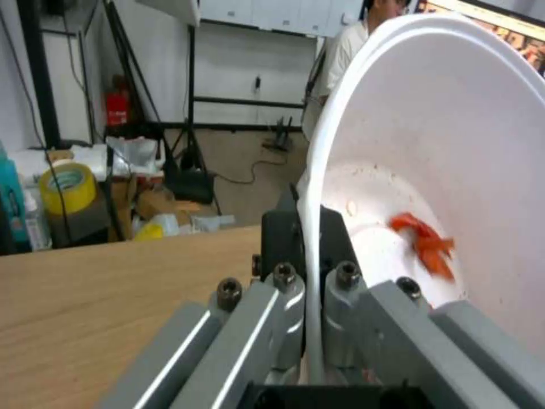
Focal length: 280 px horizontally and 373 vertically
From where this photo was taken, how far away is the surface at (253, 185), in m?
Approx. 2.425 m
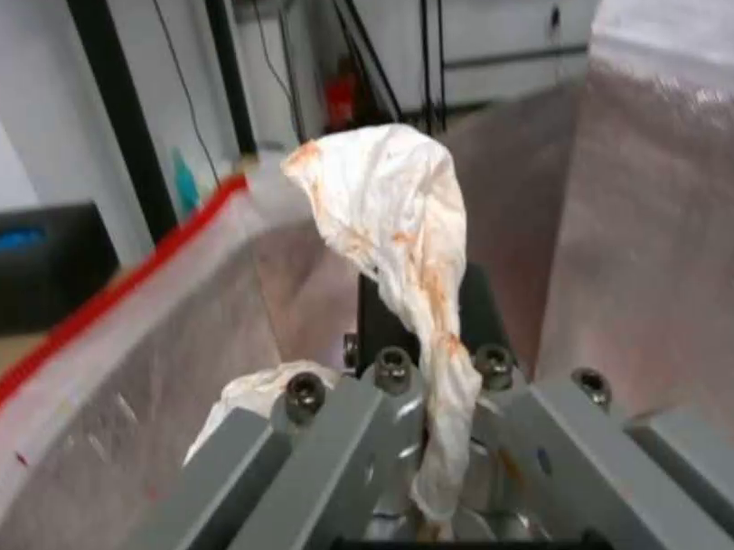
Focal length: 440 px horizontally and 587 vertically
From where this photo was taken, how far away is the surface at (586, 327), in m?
Approx. 0.312 m
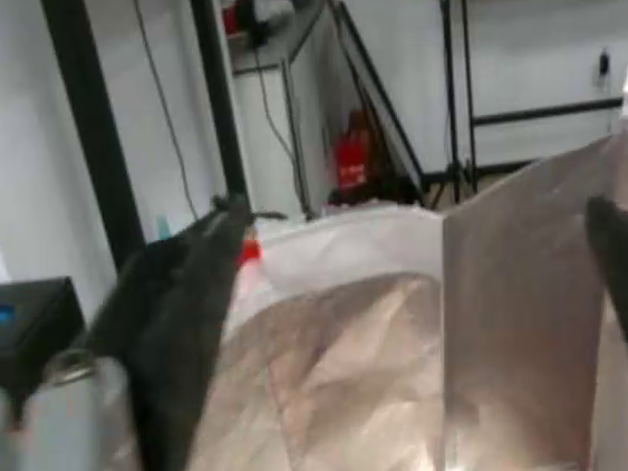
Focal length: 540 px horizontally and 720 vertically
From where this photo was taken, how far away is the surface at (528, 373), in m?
Approx. 0.323 m
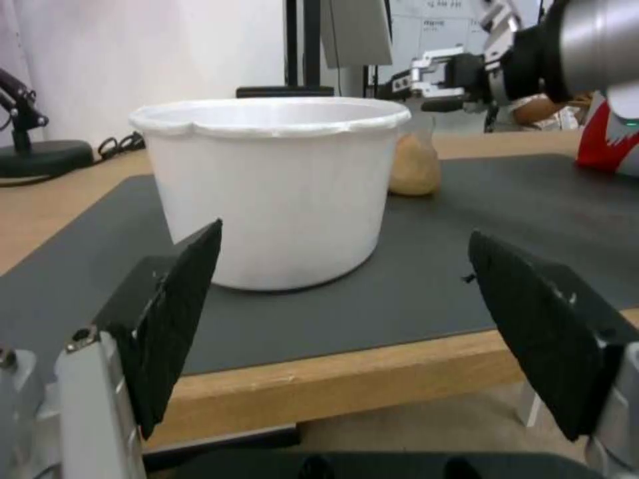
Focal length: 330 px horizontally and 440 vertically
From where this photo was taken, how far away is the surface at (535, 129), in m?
Approx. 1.891 m
